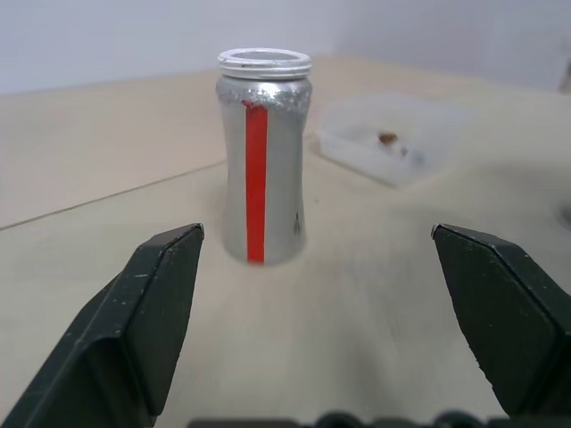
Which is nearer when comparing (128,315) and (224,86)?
(128,315)

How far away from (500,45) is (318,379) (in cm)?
97.4

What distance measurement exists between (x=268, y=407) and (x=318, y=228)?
0.132 m

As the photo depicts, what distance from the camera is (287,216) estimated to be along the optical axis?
20.6cm

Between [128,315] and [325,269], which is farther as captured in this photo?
[325,269]

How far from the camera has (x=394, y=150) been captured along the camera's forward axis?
0.354m

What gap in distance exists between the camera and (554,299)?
6.4cm

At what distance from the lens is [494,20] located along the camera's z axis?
0.830 meters

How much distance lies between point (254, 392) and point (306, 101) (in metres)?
0.140

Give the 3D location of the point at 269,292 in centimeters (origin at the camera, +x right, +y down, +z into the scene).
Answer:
(-0.9, 4.4, 20.2)

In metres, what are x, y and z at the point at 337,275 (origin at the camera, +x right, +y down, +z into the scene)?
(0.031, 0.036, 0.212)

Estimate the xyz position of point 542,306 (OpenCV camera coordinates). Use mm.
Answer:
(46, 16, 63)

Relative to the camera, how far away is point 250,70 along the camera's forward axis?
16.1cm

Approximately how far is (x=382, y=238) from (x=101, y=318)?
0.670 ft

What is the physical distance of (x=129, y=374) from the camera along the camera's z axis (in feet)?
0.202

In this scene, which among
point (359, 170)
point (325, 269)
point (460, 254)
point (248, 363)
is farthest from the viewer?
point (359, 170)

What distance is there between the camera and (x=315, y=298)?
19.7 cm

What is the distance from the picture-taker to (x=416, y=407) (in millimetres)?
143

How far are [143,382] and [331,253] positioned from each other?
175 millimetres

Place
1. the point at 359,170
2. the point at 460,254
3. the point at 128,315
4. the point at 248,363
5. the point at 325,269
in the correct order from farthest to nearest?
the point at 359,170, the point at 325,269, the point at 248,363, the point at 460,254, the point at 128,315

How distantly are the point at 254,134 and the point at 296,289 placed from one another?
0.296 ft

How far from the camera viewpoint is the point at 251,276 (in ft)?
0.695

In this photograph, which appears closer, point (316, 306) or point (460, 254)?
point (460, 254)
